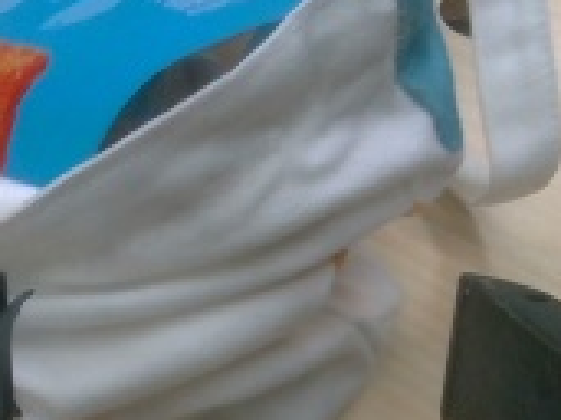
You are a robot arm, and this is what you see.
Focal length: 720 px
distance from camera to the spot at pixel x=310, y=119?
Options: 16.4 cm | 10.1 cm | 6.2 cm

16.4 cm

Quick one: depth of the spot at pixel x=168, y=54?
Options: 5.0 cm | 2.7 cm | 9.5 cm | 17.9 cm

17.9 cm

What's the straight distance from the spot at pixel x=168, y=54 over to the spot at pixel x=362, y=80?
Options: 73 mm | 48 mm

48 mm

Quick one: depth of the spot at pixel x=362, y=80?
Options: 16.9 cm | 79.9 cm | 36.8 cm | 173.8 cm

16.9 cm

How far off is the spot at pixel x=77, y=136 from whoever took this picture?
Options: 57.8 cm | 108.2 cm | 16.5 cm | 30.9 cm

16.5 cm

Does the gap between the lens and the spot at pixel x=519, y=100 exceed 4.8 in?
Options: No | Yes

Yes

